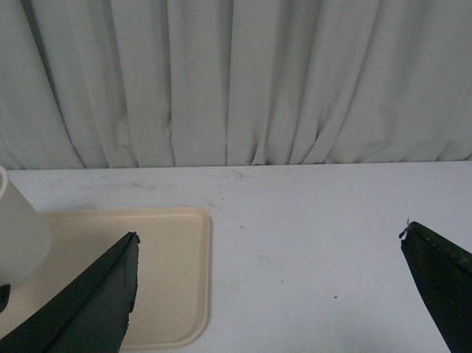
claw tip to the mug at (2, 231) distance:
0.278 meters.
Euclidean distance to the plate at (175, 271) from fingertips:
0.349 meters.
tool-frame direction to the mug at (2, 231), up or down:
Down.
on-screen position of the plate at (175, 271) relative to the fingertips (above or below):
Below.
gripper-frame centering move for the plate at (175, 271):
Left 0.081 meters / down 0.263 meters.
